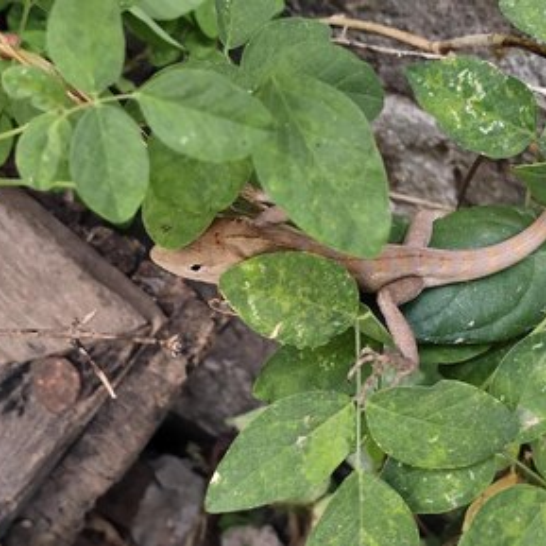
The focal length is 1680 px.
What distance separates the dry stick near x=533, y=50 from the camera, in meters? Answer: 0.815 meters
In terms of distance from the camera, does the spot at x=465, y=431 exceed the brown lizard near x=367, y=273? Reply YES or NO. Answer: NO
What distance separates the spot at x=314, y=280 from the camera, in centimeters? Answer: 76.8 centimeters
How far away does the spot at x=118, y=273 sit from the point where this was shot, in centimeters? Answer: 106.1 centimeters
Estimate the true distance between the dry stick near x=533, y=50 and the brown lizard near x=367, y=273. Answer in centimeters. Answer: 14.6 centimeters
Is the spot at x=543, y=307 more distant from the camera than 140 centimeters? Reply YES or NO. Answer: NO
